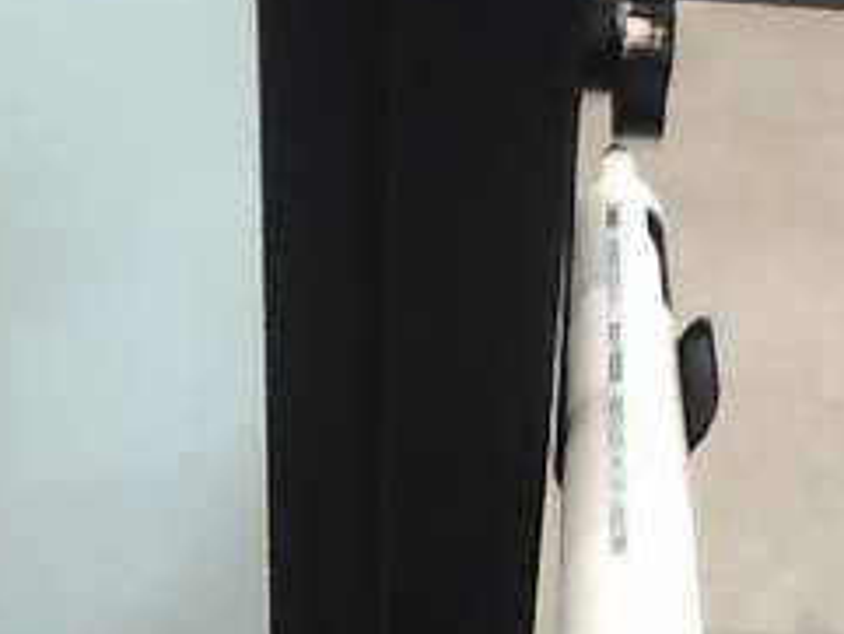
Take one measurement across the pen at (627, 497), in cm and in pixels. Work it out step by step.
Physical size: about 1.4 cm
Endpoints: (562, 497), (688, 497)
Apparent size = 688 - 562 = 126 px
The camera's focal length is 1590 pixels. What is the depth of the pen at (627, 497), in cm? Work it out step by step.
Distance = focal length * physical size / apparent size = 1590 * 1.4 / 126 = 17.7 cm
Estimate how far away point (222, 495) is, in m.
0.210
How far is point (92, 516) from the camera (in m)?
0.211
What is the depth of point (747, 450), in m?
1.451
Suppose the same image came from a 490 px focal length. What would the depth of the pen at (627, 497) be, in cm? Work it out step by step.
Distance = focal length * physical size / apparent size = 490 * 1.4 / 126 = 5.4 cm
